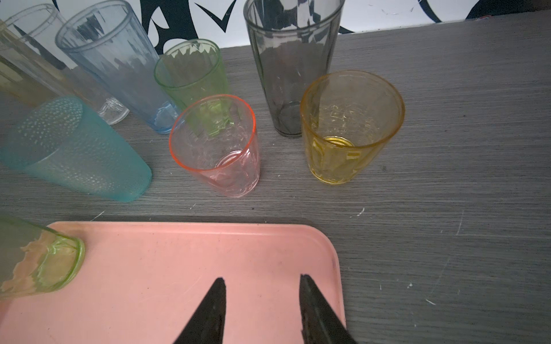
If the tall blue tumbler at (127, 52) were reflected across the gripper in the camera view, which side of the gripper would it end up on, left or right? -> right
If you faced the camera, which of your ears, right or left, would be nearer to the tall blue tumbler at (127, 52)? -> right
